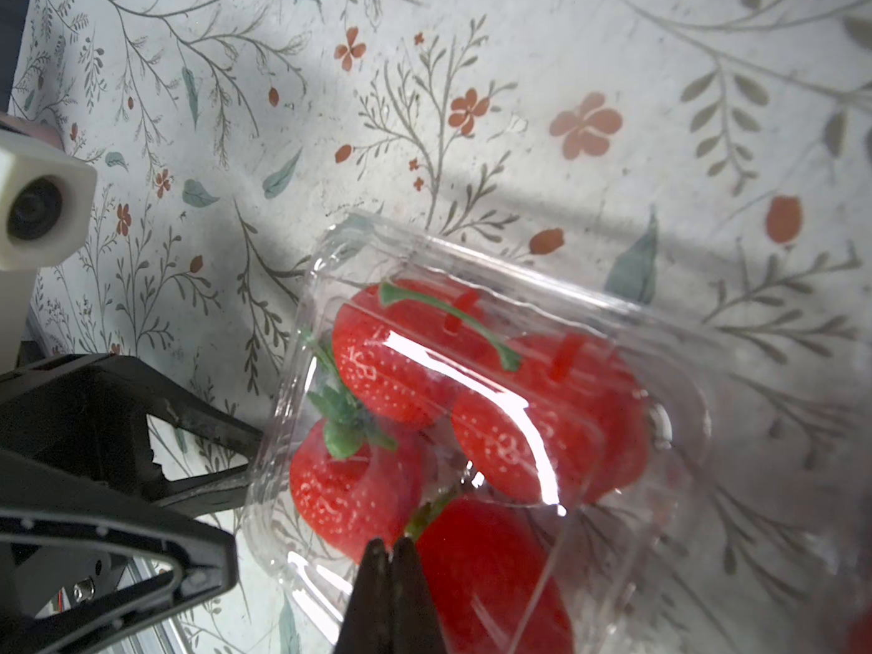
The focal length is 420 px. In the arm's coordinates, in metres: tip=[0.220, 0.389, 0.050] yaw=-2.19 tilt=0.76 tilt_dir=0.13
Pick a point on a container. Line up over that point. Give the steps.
Container: pixel (503, 414)
Where the gripper would land: (469, 507)
Gap right in the picture ≈ 0.023 m
Gap up in the picture ≈ 0.032 m
Picture right, in the arm's axes = (cos(yaw), sin(yaw)) = (cos(-2.19), sin(-2.19)) = (-0.580, -0.814)
Picture up, in the arm's axes = (-sin(yaw), cos(yaw)) = (0.814, -0.580)
Move = gap right · picture right + gap up · picture up = 0.023 · (-0.580, -0.814) + 0.032 · (0.814, -0.580) = (0.013, -0.037) m
Target = tip + move = (0.220, 0.389) + (0.013, -0.037) = (0.233, 0.352) m
Distance to move = √(0.013² + (-0.037)²) = 0.039 m
Lined up before the move (within 0.02 m)? 0.039 ≥ 0.02, so no
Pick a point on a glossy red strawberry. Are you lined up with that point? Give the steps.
Glossy red strawberry: pixel (478, 604)
Where the gripper would land: (469, 507)
Gap right in the picture ≈ 0.019 m
Gap up in the picture ≈ -0.002 m
Picture right, in the arm's axes = (cos(yaw), sin(yaw)) = (cos(-2.19), sin(-2.19)) = (-0.580, -0.814)
Picture up, in the arm's axes = (-sin(yaw), cos(yaw)) = (0.814, -0.580)
Move = gap right · picture right + gap up · picture up = 0.019 · (-0.580, -0.814) + (-0.002) · (0.814, -0.580) = (-0.013, -0.014) m
Target = tip + move = (0.220, 0.389) + (-0.013, -0.014) = (0.207, 0.375) m
Distance to move = √((-0.013)² + (-0.014)²) = 0.019 m
Lined up (within 0.02 m)? 0.019 < 0.02, so yes
